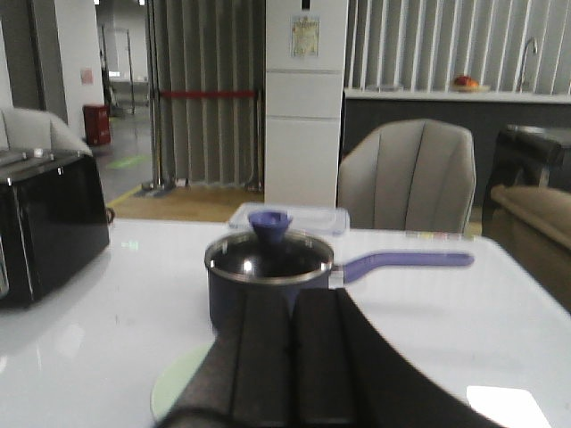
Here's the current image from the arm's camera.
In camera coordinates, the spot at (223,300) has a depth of 53.8 centimetres.
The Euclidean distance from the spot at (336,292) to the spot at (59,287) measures 63.8 centimetres.
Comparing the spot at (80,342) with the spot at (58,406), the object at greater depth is the spot at (80,342).
